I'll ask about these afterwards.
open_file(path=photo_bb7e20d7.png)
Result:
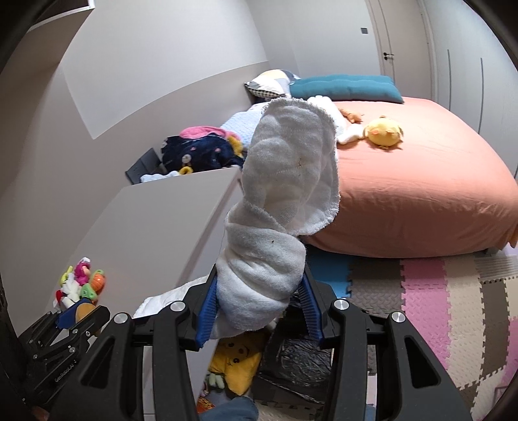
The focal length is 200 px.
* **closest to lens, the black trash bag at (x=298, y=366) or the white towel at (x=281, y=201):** The white towel
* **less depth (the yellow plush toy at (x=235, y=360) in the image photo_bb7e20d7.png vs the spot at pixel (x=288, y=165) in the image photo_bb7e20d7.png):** The spot at pixel (x=288, y=165) in the image photo_bb7e20d7.png
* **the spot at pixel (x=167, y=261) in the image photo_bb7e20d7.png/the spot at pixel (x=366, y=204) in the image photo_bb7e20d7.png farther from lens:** The spot at pixel (x=366, y=204) in the image photo_bb7e20d7.png
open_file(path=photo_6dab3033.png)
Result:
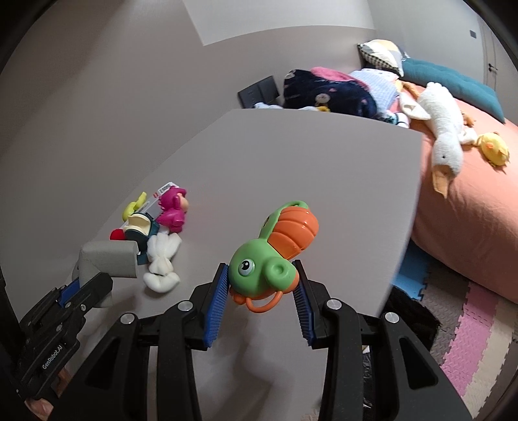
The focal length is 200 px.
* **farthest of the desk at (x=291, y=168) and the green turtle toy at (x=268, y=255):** The desk
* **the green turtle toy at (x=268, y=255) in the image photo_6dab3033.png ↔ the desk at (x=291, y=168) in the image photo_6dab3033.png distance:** 19.4 centimeters
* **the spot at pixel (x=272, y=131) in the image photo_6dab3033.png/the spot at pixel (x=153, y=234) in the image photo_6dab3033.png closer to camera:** The spot at pixel (x=153, y=234) in the image photo_6dab3033.png
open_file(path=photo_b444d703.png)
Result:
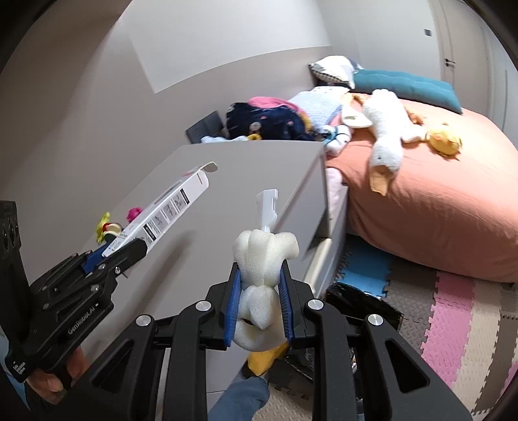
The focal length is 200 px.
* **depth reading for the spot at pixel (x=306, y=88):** 137.0 centimeters
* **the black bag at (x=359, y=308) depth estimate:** 66.4 centimeters
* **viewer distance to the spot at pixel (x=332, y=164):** 75.9 centimeters
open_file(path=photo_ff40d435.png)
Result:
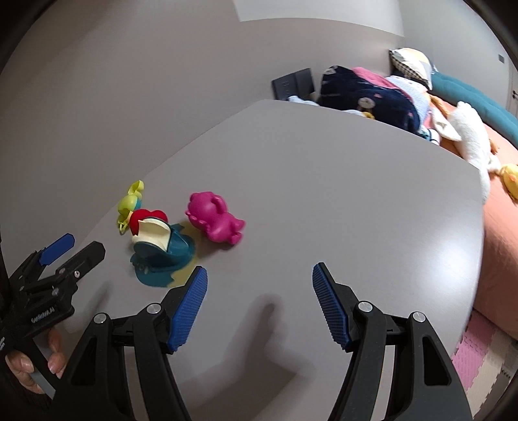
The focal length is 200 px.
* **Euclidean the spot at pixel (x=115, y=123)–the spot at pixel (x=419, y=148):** 49.7 centimeters
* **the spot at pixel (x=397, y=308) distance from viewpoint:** 11.9 centimeters
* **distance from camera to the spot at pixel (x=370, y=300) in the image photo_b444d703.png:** 61.3 centimeters
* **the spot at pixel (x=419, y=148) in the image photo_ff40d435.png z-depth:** 21.6 centimeters
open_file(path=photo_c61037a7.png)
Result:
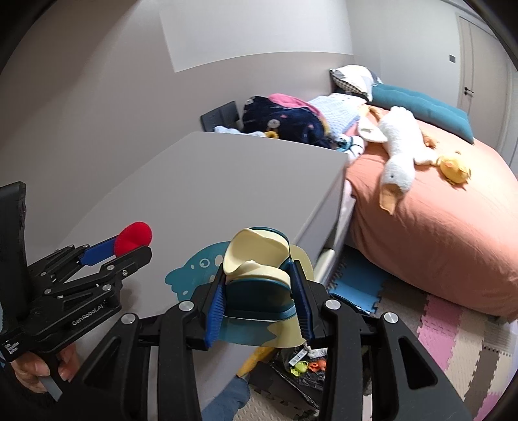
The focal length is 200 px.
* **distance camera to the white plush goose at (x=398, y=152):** 68.3 centimeters
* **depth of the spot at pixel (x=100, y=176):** 39.8 centimeters
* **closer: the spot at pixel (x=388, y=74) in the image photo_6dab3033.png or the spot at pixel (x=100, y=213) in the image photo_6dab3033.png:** The spot at pixel (x=100, y=213) in the image photo_6dab3033.png
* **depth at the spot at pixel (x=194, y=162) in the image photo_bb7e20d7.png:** 63.8 centimeters
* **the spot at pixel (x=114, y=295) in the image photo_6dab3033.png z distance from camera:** 22.3 centimeters
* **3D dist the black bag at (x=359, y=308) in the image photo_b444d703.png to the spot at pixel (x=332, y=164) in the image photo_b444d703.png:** 59.5 centimeters
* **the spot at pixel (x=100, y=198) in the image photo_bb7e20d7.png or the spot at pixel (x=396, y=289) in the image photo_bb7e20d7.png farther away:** The spot at pixel (x=396, y=289) in the image photo_bb7e20d7.png
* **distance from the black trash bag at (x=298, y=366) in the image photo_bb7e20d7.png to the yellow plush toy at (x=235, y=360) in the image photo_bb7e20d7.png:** 27.1 centimeters
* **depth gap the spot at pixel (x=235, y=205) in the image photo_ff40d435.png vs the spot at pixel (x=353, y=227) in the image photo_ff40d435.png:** 5.4 centimeters
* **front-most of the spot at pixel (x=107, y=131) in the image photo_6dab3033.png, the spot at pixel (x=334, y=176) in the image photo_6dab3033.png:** The spot at pixel (x=334, y=176) in the image photo_6dab3033.png
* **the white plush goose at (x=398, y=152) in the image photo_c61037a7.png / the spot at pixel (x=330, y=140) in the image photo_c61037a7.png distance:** 32.0 centimeters
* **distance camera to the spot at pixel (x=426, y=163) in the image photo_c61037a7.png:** 71.1 centimeters
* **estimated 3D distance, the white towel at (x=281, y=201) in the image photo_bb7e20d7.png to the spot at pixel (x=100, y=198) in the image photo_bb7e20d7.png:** 70.4 centimeters
